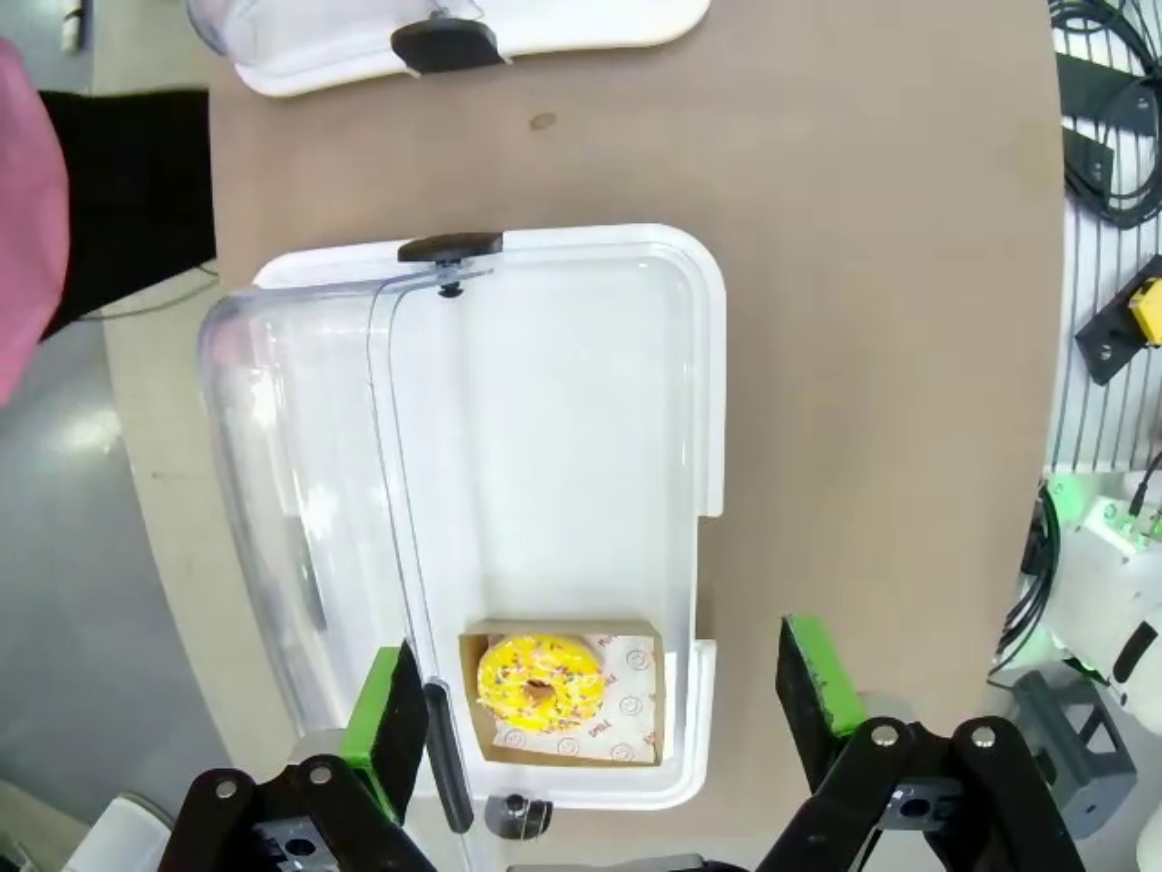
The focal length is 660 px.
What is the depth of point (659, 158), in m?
0.36
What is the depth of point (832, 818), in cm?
7.6
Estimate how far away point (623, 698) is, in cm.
48.0
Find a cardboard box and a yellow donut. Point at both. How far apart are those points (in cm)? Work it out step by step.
Cardboard box: at (474, 644), depth ≈ 45.3 cm
Yellow donut: at (541, 682), depth ≈ 45.5 cm
Difference across the image ≈ 5.6 cm
Depth difference = 45.5 - 45.3 = 0.2 cm
Straight-line distance = sqrt(difference across the image^2 + depth difference^2) = sqrt(5.6^2 + 0.2^2) = 5.6 cm
